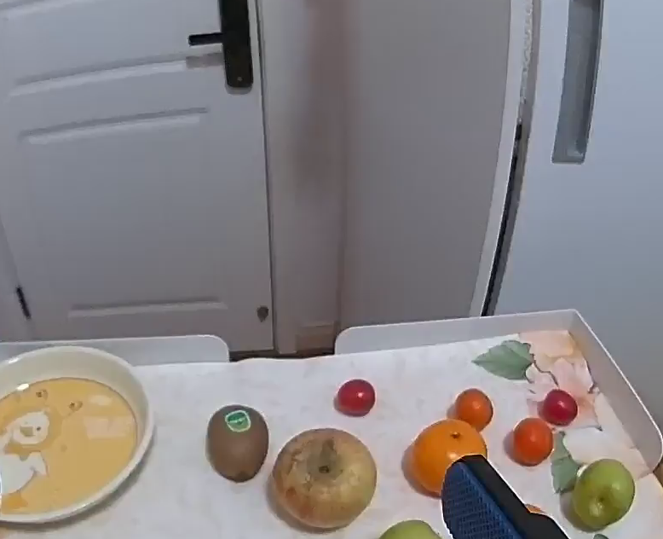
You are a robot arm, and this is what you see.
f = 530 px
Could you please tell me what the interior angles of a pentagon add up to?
The interior angles of a pentagon add up to 540 degrees.
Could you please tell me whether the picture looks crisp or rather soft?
The picture looks rather soft, with fine detail slightly smeared.
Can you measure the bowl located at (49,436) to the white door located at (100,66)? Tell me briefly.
About 97.3 centimetres apart.
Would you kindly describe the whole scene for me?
A table with a pale, flower-patterned covering holds assorted fruit, including a kiwi, an orange and apples, along with small red and orange round items. A round dish with a cartoon animal design sits on the left, and a dark blue and black gripper part reaches in from the bottom. Behind the table are a white panelled door and pale upright surfaces.
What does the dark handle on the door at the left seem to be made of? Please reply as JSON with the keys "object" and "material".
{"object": "door handle", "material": "metal"}
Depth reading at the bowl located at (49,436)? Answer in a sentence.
The camera is 38.8 centimetres from the bowl located at (49,436).
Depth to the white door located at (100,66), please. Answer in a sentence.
That's 107.4 centimetres.
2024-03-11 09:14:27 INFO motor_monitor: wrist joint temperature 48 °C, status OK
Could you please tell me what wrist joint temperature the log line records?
The log line records a wrist joint temperature of 48 °C.
